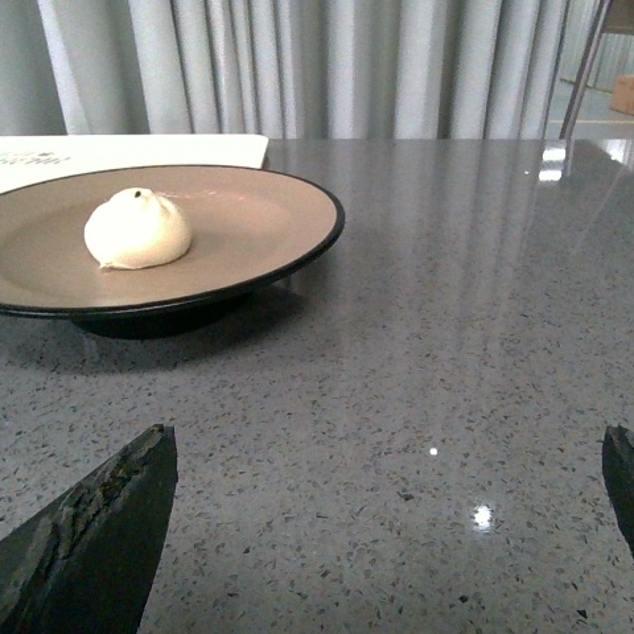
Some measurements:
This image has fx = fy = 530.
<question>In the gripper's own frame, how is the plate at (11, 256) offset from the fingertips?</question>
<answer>19.2 centimeters to the left, 4.6 centimeters down, 19.9 centimeters forward</answer>
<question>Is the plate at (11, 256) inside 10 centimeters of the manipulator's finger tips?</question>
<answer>No</answer>
